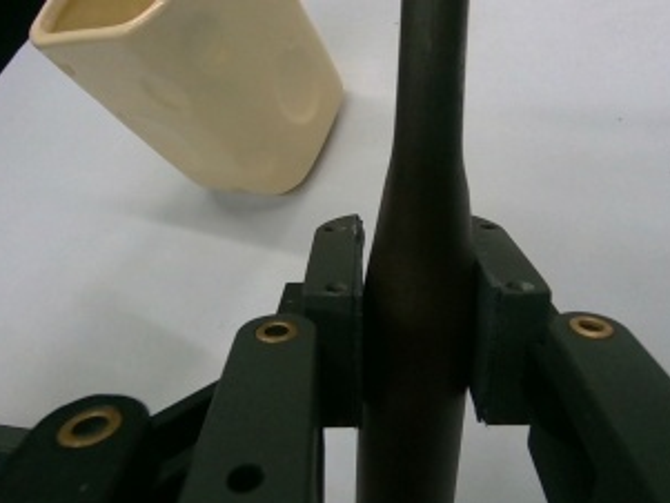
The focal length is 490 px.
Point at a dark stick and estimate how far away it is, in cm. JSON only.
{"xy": [419, 283], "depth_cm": 8.1}
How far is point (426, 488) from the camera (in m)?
0.089
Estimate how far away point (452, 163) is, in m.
0.081
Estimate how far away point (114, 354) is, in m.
0.251
